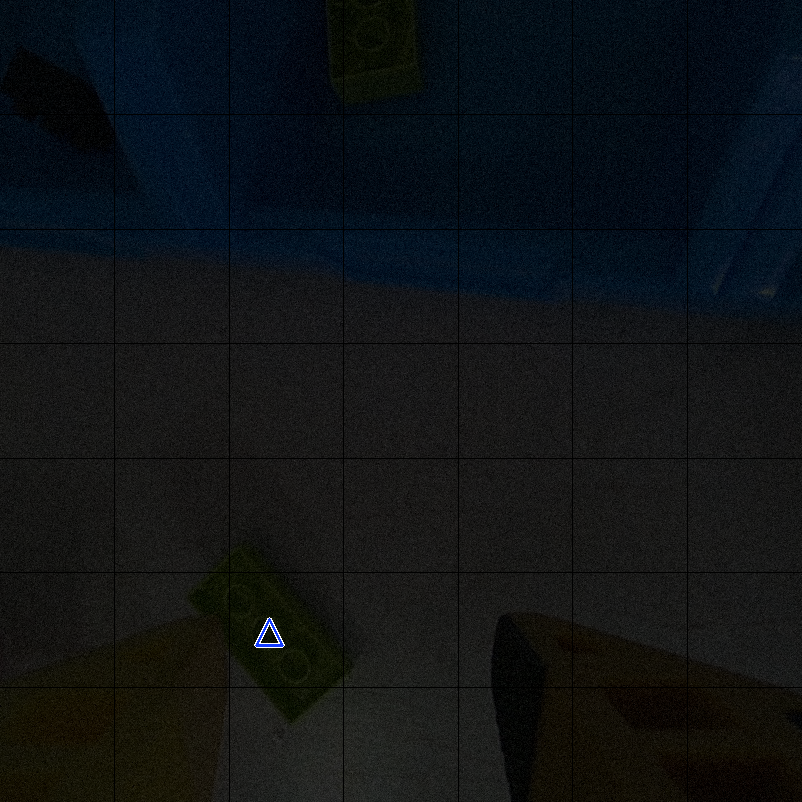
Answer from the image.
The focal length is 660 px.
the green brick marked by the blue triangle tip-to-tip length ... 0.063 metres.
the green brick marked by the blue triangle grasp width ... 0.034 metres.
